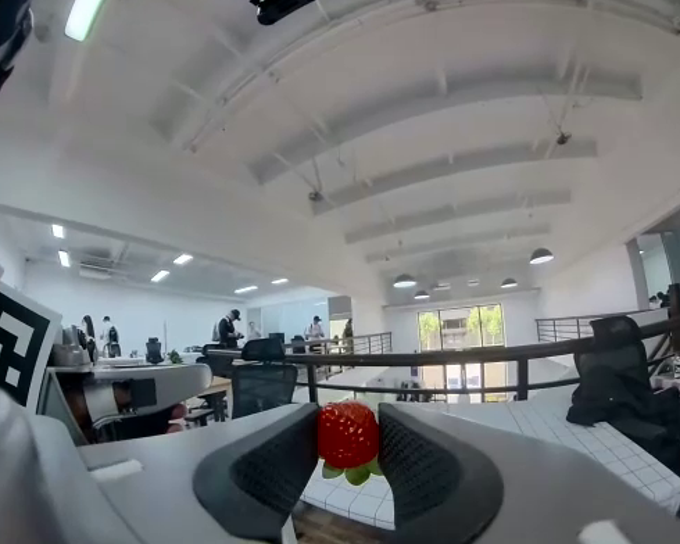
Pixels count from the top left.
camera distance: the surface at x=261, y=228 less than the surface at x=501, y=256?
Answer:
yes
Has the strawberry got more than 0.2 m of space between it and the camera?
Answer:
no
